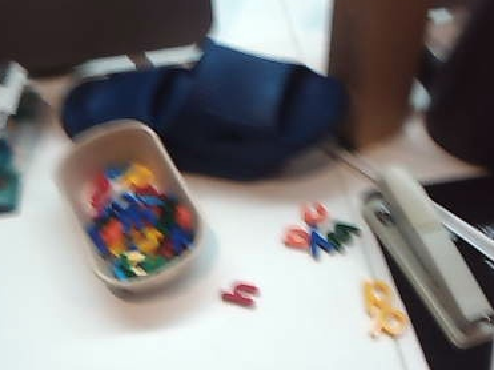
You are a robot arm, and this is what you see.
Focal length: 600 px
Q1. How long is the stapler please in cm? Return JSON.
A1. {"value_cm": 16.0}

